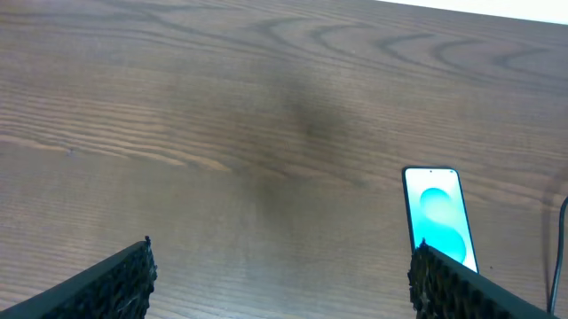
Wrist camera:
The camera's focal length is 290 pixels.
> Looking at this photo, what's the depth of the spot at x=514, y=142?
about 0.420 m
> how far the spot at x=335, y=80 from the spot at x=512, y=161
about 0.281 m
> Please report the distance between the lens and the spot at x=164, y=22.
about 0.469 m
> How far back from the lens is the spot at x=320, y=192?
about 0.377 m
